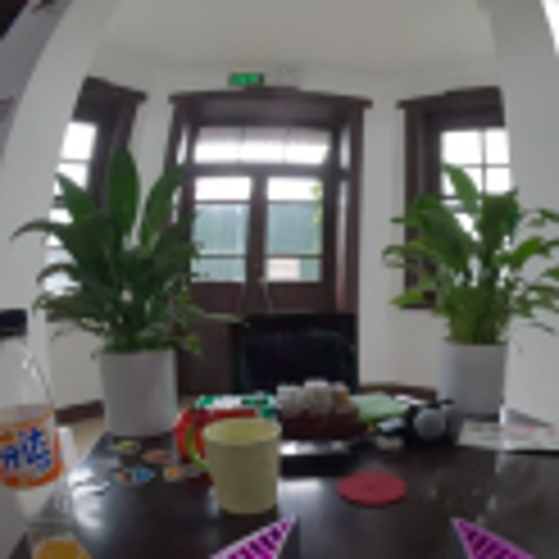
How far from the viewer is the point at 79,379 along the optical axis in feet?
10.75

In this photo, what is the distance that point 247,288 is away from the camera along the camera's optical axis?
398.5 centimetres

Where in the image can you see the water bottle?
(24, 415)

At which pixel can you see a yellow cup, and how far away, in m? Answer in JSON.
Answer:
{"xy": [243, 461], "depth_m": 0.393}

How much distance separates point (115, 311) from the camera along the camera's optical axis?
678 millimetres

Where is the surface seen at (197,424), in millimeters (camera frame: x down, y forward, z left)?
(176, 473, 110)

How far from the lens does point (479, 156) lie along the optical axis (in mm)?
3376

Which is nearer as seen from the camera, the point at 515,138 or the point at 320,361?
the point at 320,361

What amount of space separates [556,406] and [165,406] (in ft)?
4.51

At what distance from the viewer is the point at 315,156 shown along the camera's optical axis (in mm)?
4121

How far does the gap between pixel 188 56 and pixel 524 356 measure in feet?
12.41

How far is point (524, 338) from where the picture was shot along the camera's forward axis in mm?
1395

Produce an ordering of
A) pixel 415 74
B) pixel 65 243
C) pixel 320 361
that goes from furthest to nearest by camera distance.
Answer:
pixel 415 74
pixel 320 361
pixel 65 243

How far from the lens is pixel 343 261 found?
363.7 centimetres

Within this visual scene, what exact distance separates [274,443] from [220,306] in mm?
3601

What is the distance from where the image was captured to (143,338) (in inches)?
26.95

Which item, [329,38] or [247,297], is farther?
[247,297]

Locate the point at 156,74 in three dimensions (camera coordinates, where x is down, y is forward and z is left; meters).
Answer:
(-2.207, 3.609, 1.404)

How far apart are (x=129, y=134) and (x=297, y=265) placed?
2.22m
